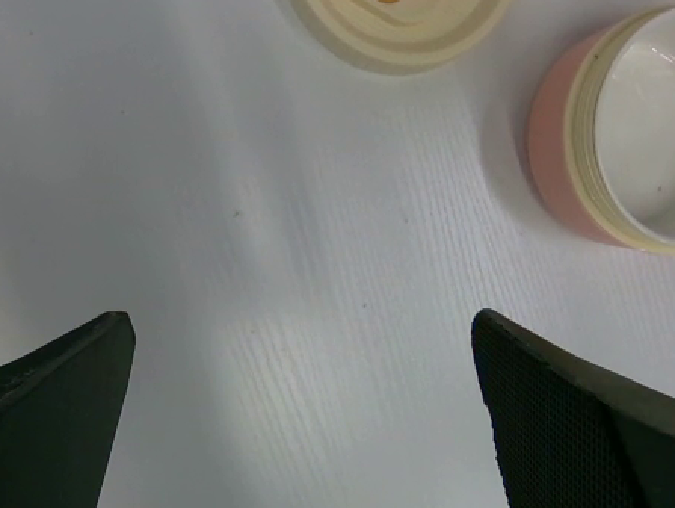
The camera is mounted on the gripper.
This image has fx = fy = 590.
> Can you tell how far the pink-rimmed bowl at (648, 129) is from the camera?
315 millimeters
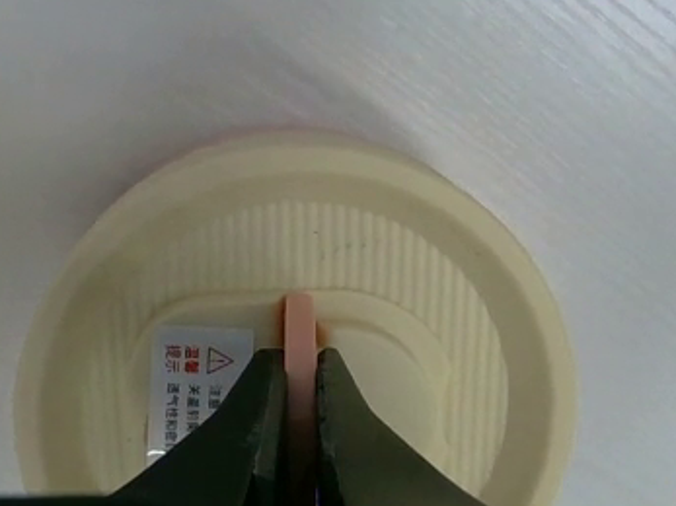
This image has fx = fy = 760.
> Can you tell how far the cream lid at (478, 368) is from the camera?
159 millimeters
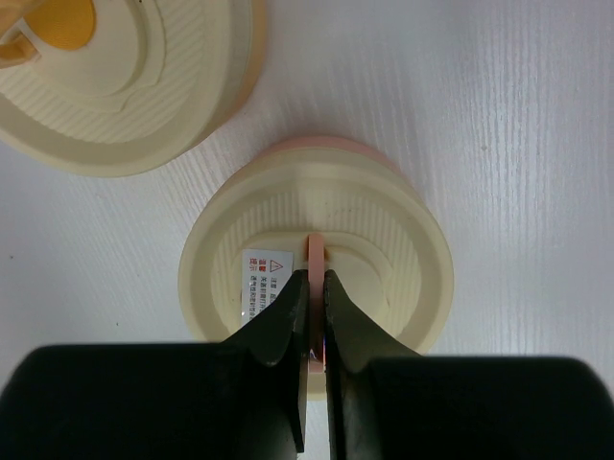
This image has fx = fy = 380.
> Can you tell how far pixel (370, 338) is from the camera?
81 millimeters
